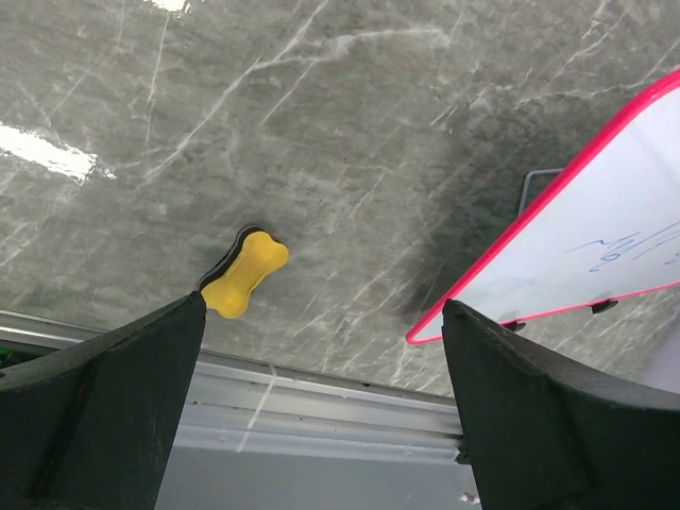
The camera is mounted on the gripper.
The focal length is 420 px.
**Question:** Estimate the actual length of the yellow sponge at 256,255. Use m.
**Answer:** roughly 0.069 metres

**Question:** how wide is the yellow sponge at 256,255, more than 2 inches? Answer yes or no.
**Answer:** no

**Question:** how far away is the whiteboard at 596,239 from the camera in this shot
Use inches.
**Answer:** roughly 11.8 inches

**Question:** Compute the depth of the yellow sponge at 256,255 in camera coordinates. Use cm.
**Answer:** roughly 31.0 centimetres

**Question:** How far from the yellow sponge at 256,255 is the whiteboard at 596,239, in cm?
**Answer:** roughly 24.9 centimetres

